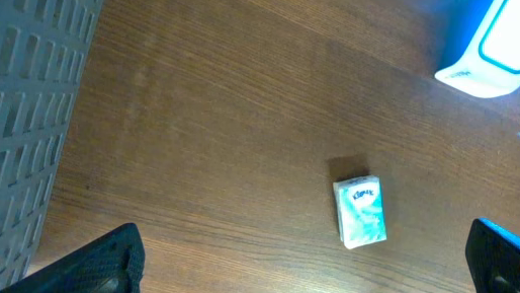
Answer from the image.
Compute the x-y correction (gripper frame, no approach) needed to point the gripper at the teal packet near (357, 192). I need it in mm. It's 57 mm right and 165 mm down in the gripper's frame.
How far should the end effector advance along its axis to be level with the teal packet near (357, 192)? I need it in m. 0.236 m ahead.
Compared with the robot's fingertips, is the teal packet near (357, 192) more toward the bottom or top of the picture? The teal packet near (357, 192) is closer to the top edge than the robot's fingertips.
